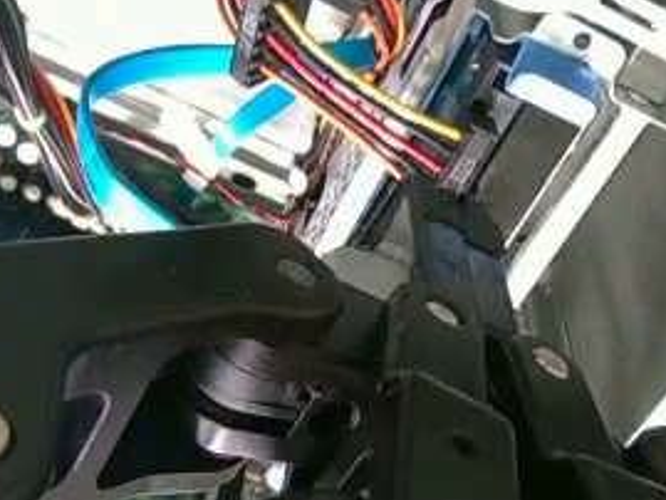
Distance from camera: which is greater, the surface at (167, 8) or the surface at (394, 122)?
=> surface at (167, 8)
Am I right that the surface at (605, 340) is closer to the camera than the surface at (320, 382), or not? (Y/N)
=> N
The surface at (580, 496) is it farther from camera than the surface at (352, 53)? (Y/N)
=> N
